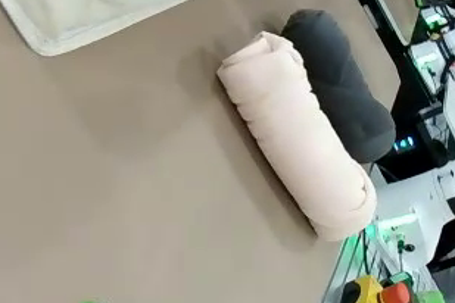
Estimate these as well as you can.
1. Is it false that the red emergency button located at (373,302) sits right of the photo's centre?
no
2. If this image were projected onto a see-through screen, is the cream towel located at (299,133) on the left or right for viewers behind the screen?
left
